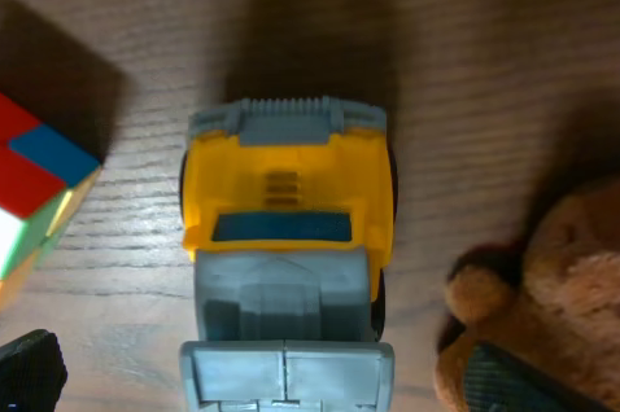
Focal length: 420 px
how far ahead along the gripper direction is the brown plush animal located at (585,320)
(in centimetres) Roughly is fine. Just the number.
2
